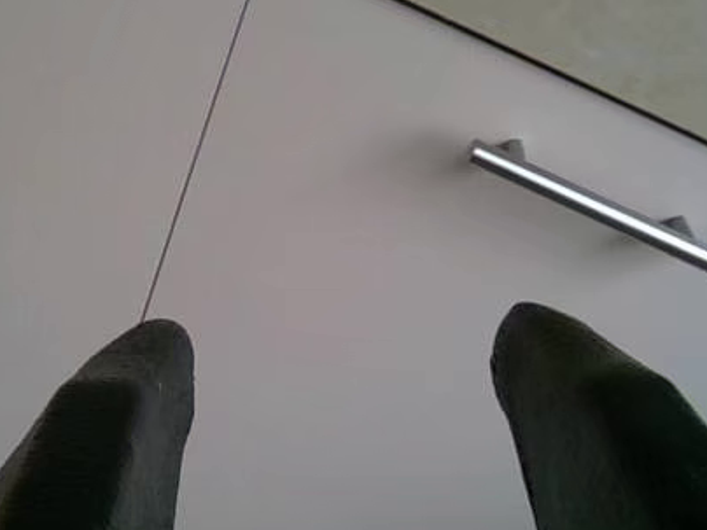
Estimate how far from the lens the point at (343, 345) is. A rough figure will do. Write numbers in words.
four hundred forty-two millimetres
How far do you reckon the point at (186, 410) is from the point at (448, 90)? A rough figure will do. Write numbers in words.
two hundred seventy-six millimetres
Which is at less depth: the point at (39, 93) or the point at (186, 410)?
the point at (186, 410)
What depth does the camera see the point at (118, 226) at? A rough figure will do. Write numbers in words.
four hundred nine millimetres
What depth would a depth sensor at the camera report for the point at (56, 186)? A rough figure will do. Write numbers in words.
three hundred ninety-five millimetres
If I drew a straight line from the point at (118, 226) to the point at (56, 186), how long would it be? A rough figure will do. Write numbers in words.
forty-one millimetres
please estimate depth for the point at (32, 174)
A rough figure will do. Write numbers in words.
three hundred ninety-one millimetres
